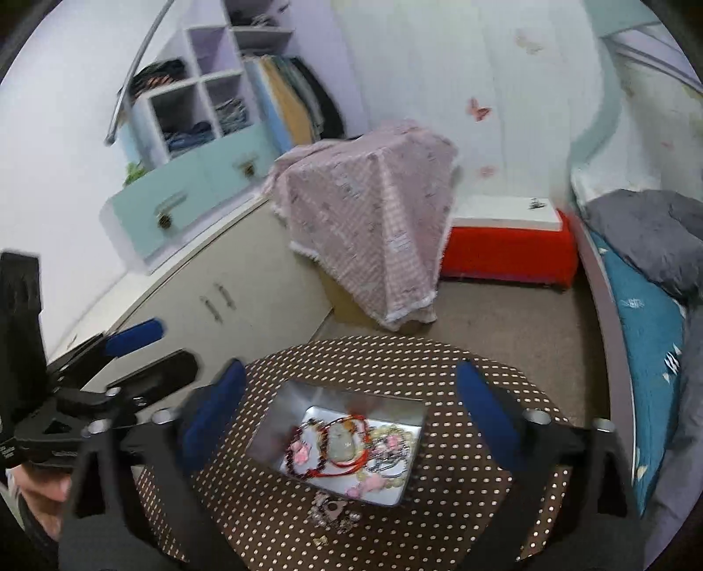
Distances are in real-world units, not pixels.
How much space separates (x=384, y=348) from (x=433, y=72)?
1385 millimetres

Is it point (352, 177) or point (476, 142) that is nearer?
point (352, 177)

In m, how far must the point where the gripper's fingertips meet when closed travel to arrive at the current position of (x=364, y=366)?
0.208

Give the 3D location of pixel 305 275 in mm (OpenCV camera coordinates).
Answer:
(-200, -49, 1198)

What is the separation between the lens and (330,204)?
3.119ft

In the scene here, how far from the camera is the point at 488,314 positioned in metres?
1.183

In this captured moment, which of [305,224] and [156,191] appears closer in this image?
[156,191]

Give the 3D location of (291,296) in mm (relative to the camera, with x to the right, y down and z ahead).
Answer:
(-252, 41, 1141)

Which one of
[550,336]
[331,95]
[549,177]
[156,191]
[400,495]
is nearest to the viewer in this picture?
[400,495]

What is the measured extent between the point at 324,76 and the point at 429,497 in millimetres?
1678

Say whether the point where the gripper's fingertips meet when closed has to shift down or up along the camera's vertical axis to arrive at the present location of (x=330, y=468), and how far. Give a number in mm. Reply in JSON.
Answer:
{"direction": "down", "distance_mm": 145}

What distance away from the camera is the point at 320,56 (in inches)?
42.52

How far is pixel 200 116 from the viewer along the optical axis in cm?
78.6

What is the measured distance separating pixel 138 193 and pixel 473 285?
60.45 inches

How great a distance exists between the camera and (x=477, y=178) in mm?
1288

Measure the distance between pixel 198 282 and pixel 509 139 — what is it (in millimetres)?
1515

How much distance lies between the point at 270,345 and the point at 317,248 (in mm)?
445

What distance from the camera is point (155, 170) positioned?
0.644 meters

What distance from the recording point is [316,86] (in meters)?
1.101

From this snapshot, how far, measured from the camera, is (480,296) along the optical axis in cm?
128.2

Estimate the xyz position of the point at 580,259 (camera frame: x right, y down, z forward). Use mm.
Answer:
(1189, -140, 1020)

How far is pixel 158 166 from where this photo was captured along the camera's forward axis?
681 mm

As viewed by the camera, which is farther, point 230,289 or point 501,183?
point 501,183

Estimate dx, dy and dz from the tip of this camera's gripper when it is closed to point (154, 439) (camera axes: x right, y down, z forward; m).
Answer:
(-0.058, 0.008, -0.075)

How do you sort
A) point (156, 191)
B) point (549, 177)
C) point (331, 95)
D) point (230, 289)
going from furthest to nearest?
point (331, 95) > point (549, 177) > point (230, 289) > point (156, 191)

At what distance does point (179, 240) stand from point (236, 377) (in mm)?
884

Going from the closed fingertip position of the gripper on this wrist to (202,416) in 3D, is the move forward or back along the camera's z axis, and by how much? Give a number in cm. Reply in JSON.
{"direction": "back", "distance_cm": 5.8}
